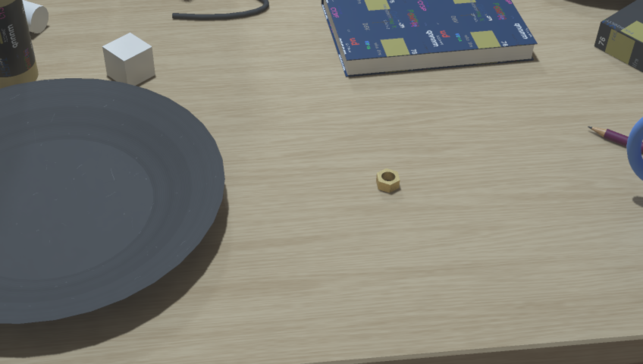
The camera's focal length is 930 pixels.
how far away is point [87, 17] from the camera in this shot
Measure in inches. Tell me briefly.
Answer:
Estimated at 33.8 inches.
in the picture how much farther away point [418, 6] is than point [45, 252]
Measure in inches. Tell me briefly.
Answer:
About 8.4 inches.
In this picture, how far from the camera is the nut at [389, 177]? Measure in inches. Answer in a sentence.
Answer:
The depth is 27.8 inches.
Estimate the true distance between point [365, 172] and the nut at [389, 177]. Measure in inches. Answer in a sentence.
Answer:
It comes to 0.8 inches.
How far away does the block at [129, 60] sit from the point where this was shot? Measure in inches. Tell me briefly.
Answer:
Depth: 30.1 inches.
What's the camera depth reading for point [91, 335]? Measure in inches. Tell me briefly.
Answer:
About 23.4 inches.
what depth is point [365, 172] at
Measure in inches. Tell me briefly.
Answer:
Maybe 28.1 inches.
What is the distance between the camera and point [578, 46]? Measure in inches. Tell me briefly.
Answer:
Roughly 33.2 inches from the viewpoint.
